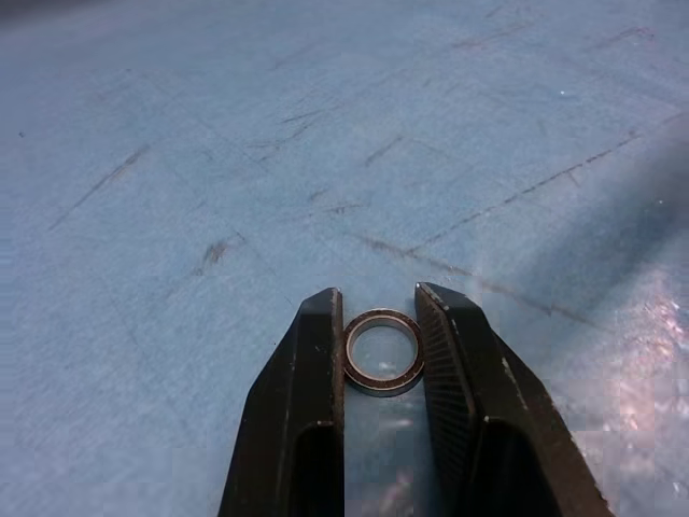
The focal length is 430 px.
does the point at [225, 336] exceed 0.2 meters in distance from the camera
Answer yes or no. no
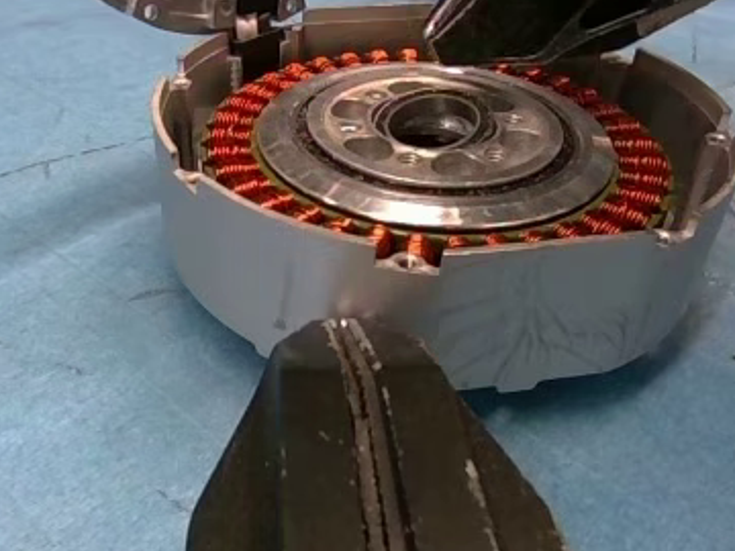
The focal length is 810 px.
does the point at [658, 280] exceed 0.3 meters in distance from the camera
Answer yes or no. no
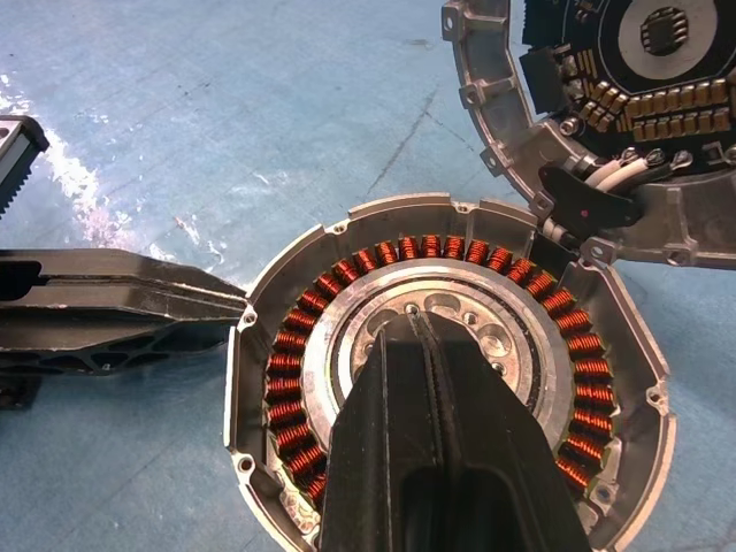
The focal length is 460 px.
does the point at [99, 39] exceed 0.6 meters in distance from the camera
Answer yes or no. no
